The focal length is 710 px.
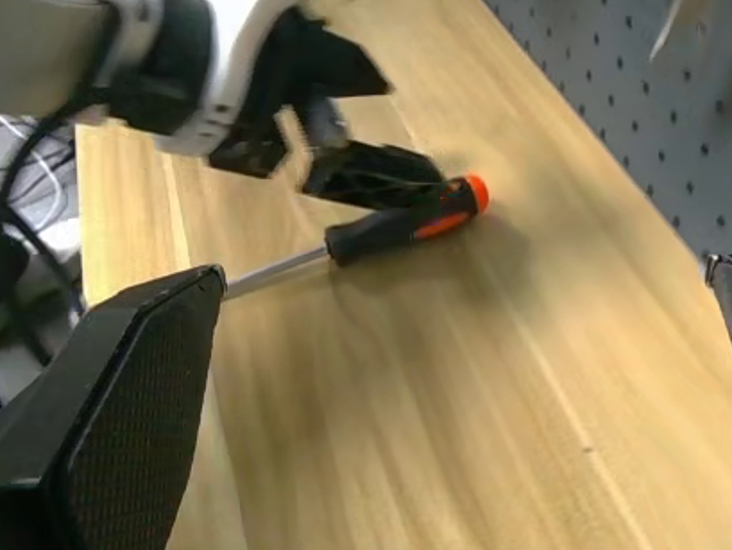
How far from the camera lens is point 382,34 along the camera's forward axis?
1.585ft

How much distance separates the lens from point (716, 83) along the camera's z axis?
28.5cm

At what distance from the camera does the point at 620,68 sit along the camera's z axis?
0.350m

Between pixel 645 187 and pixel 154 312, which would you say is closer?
pixel 154 312

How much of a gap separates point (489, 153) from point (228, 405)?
0.200m

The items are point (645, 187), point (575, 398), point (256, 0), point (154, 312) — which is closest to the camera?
point (154, 312)

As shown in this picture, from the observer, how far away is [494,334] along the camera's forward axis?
32.3 centimetres

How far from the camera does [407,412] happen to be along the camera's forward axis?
0.992 feet

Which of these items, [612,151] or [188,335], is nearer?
[188,335]

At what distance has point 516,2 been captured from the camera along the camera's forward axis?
17.50 inches

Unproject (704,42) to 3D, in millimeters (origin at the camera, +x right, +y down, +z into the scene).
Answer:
(143, -98, 285)

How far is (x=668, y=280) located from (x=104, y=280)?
0.921ft

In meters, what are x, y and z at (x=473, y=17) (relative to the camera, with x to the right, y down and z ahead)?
(0.076, -0.182, 0.485)

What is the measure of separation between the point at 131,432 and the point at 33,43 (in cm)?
18.5

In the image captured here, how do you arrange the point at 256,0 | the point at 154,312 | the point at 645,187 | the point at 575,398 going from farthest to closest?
the point at 645,187
the point at 575,398
the point at 256,0
the point at 154,312

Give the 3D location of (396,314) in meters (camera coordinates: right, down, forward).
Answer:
(0.014, 0.018, 0.334)

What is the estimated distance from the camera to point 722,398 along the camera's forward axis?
0.960ft

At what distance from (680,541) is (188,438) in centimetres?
23.3

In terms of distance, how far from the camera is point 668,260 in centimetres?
33.8

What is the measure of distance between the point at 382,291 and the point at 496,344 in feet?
0.200

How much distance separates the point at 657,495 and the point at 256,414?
16.4 cm

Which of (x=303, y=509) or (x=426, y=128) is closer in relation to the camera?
(x=303, y=509)

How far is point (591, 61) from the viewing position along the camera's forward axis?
376mm
